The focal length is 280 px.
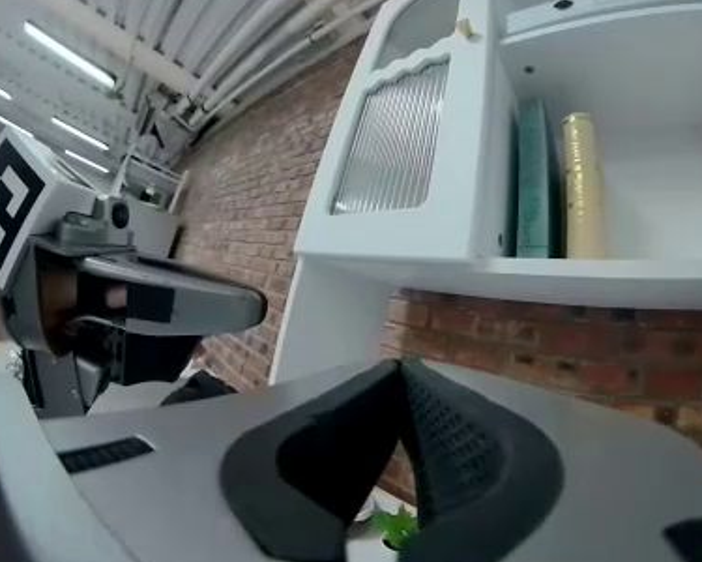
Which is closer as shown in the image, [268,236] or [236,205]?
[268,236]

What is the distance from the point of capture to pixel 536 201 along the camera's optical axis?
29.2cm

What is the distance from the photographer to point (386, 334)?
0.737 meters

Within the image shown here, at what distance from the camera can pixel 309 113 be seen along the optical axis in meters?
1.415

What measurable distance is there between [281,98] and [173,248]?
1.807 m

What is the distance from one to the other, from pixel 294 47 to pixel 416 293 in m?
1.850

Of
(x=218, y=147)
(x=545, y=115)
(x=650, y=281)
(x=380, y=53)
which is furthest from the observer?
(x=218, y=147)

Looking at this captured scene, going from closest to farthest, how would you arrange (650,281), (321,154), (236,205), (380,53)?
(650,281) → (380,53) → (321,154) → (236,205)

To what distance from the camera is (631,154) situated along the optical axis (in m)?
0.321

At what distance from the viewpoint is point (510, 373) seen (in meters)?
0.511

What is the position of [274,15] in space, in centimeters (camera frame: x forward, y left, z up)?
(126.7, 55.4, 158.5)

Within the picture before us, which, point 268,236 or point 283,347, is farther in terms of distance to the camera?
point 268,236

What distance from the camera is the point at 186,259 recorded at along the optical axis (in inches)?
88.59

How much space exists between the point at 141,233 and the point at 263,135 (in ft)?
4.900

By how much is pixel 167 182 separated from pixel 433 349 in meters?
3.545

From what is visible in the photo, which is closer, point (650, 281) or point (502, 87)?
point (650, 281)

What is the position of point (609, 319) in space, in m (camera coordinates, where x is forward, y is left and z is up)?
(0.393, -0.454, -0.095)

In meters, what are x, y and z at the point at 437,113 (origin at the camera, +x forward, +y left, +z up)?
(0.326, -0.114, 0.226)

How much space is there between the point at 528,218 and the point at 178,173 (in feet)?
15.652

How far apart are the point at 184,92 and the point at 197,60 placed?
19.86 inches

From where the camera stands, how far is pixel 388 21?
470 millimetres

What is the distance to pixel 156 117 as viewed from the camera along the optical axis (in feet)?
10.310

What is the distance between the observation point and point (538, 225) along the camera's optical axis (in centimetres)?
28.7
